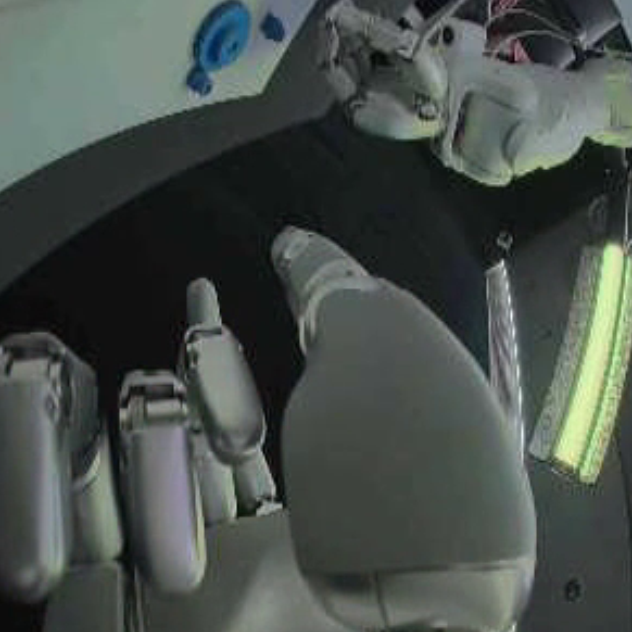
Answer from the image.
<question>Guess how far the spot at pixel (40, 200) is from the lens. (in millimetres) Number only.</question>
<answer>170</answer>
<question>Depth to the spot at pixel (239, 44), please. (in millimetres) Number only.</question>
<answer>225</answer>
<question>The spot at pixel (181, 83) to the spot at pixel (77, 153), how far? (in millimetres) Number only.</question>
<answer>110</answer>
<question>When you look at this picture and think about how far things are from the camera, which would you say is nearer, the spot at pixel (166, 24) or the spot at pixel (79, 53)?</question>
<answer>spot at pixel (79, 53)</answer>
<question>Verify: the spot at pixel (181, 83) has smaller depth from the camera than the spot at pixel (77, 153).</question>
<answer>no</answer>
